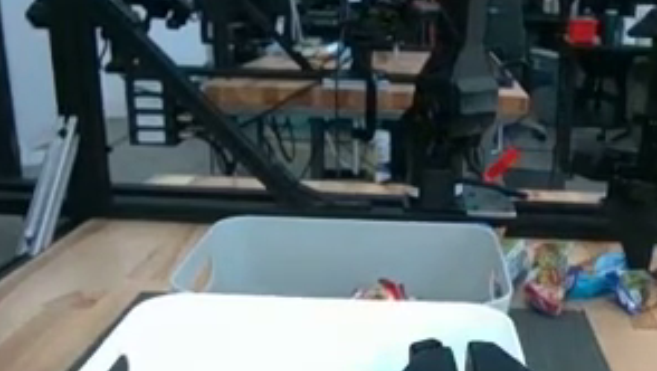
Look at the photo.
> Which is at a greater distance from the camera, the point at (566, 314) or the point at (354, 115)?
The point at (354, 115).
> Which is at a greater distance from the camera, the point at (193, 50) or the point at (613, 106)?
The point at (613, 106).
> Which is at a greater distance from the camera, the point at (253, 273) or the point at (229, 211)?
The point at (229, 211).
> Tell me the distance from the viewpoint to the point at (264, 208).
76.1 centimeters.
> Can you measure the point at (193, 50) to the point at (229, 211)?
153.8 centimeters.
